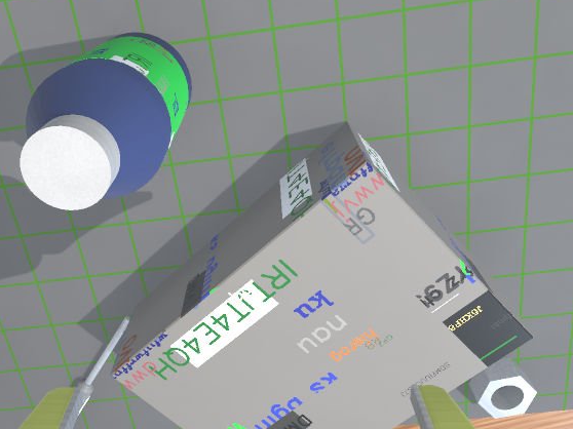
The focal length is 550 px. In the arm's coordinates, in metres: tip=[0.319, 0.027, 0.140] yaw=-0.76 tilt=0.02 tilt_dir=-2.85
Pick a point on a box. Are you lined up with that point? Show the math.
Box: at (318, 307)
Spot straight below the gripper: (255, 148)
Gap right in the picture ≈ 0.032 m
Gap up in the picture ≈ -0.061 m
Picture right, in the arm's axes = (cos(yaw), sin(yaw)) = (cos(-0.76), sin(-0.76)) = (0.725, -0.689)
Picture up, in the arm's axes = (-sin(yaw), cos(yaw)) = (0.689, 0.725)
Move = gap right × picture right + gap up × picture up = 0.032 × (0.725, -0.689) + (-0.061) × (0.689, 0.725) = (-0.019, -0.066) m
Goal = tip + move = (0.319, 0.027) + (-0.019, -0.066) = (0.300, -0.039) m
Length of the move = √((-0.019)² + (-0.066)²) = 0.069 m
Lined up (within 0.02 m)? 0.069 ≥ 0.02, so no
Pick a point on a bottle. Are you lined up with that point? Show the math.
Bottle: at (105, 121)
Spot straight below the gripper: (255, 148)
Gap right in the picture ≈ -0.050 m
Gap up in the picture ≈ 0.047 m
Picture right, in the arm's axes = (cos(yaw), sin(yaw)) = (cos(-0.76), sin(-0.76)) = (0.725, -0.689)
Picture up, in the arm's axes = (-sin(yaw), cos(yaw)) = (0.689, 0.725)
Move = gap right × picture right + gap up × picture up = -0.050 × (0.725, -0.689) + 0.047 × (0.689, 0.725) = (-0.004, 0.069) m
Goal = tip + move = (0.319, 0.027) + (-0.004, 0.069) = (0.315, 0.096) m
Length of the move = √((-0.004)² + 0.069²) = 0.069 m
Lined up (within 0.02 m)? 0.069 ≥ 0.02, so no
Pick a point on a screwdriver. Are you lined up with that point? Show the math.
Screwdriver: at (100, 363)
Spot straight below the gripper: (255, 148)
Gap right in the picture ≈ -0.103 m
Gap up in the picture ≈ -0.143 m
Picture right, in the arm's axes = (cos(yaw), sin(yaw)) = (cos(-0.76), sin(-0.76)) = (0.725, -0.689)
Picture up, in the arm's axes = (-sin(yaw), cos(yaw)) = (0.689, 0.725)
Move = gap right × picture right + gap up × picture up = -0.103 × (0.725, -0.689) + (-0.143) × (0.689, 0.725) = (-0.173, -0.033) m
Goal = tip + move = (0.319, 0.027) + (-0.173, -0.033) = (0.146, -0.006) m
Length of the move = √((-0.173)² + (-0.033)²) = 0.176 m
Lined up (within 0.02 m)? 0.176 ≥ 0.02, so no
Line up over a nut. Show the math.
Nut: at (506, 395)
Spot straight below the gripper: (255, 148)
Gap right in the picture ≈ 0.163 m
Gap up in the picture ≈ -0.172 m
Picture right, in the arm's axes = (cos(yaw), sin(yaw)) = (cos(-0.76), sin(-0.76)) = (0.725, -0.689)
Picture up, in the arm's axes = (-sin(yaw), cos(yaw)) = (0.689, 0.725)
Move = gap right × picture right + gap up × picture up = 0.163 × (0.725, -0.689) + (-0.172) × (0.689, 0.725) = (0.000, -0.237) m
Goal = tip + move = (0.319, 0.027) + (0.000, -0.237) = (0.319, -0.210) m
Length of the move = √(0.000² + (-0.237)²) = 0.237 m
Lined up before the move (within 0.02 m)? 0.237 ≥ 0.02, so no
